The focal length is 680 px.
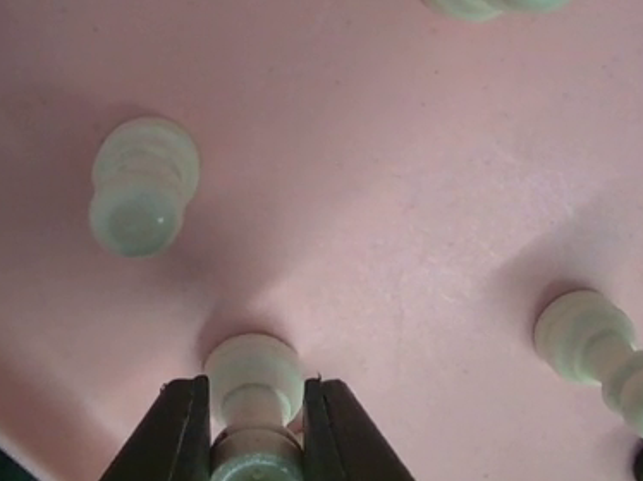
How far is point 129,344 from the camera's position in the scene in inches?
4.50

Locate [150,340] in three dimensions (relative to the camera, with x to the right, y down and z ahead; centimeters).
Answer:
(-2.9, 1.7, 11.5)

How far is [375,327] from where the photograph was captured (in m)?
0.122

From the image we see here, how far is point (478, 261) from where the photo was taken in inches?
4.78

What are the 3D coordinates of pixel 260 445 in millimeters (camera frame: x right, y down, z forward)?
(-8, 26, 88)

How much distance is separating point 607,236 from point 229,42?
0.075 metres

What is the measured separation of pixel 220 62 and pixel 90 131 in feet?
0.075

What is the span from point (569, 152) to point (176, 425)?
0.260 feet

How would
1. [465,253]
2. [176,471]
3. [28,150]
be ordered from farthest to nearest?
[465,253] > [28,150] > [176,471]

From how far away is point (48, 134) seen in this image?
3.89 inches

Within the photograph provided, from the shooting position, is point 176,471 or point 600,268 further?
point 600,268

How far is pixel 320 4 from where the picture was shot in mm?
99

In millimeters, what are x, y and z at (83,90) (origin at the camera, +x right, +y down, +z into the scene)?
(-36, -23, 97)

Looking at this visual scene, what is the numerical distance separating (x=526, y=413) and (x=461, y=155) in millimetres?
54

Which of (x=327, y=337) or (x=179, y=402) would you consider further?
(x=327, y=337)

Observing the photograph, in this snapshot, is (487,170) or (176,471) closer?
(176,471)

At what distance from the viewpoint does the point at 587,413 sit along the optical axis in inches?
5.45

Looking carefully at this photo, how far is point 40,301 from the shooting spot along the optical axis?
108mm

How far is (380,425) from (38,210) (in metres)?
0.073

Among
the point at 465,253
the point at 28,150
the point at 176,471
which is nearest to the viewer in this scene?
the point at 176,471

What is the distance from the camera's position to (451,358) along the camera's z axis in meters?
0.128

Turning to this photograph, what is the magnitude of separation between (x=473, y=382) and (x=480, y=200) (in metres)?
0.036

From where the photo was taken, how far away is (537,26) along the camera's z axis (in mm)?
107
